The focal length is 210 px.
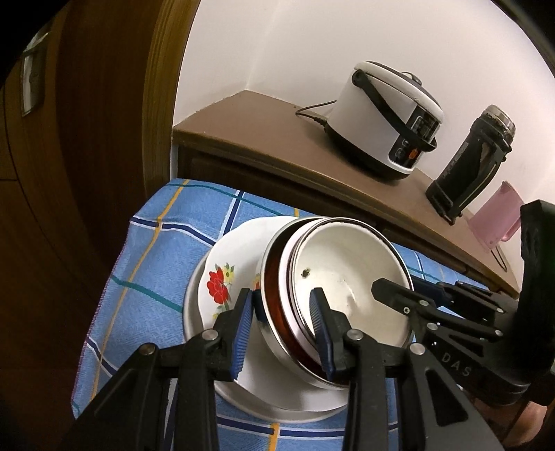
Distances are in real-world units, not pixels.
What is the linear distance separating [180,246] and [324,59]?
0.615 m

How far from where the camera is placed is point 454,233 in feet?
1.262

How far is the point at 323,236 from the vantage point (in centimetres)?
16.3

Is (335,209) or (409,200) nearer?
(335,209)

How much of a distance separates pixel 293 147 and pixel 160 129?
0.204 meters

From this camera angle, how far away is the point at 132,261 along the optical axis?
184 mm

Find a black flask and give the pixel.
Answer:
(471, 160)

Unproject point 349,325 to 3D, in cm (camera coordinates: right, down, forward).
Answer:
(3.1, 3.9, 8.5)

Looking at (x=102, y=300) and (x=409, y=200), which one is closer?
(x=102, y=300)

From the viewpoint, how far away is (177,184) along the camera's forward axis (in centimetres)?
26.7

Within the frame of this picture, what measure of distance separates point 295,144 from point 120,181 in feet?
0.935

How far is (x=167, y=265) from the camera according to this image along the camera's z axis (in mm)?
176

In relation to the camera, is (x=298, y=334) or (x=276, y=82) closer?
(x=298, y=334)

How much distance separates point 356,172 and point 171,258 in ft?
1.053

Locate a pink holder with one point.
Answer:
[492,221]

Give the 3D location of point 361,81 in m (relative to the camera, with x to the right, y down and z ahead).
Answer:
(0.137, -0.260, 0.262)

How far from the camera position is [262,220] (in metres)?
0.203

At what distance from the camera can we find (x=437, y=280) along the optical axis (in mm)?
309

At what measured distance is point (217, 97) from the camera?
0.362 metres

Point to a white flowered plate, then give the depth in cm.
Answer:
[235, 250], 17.5 cm

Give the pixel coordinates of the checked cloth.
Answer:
(166, 243)
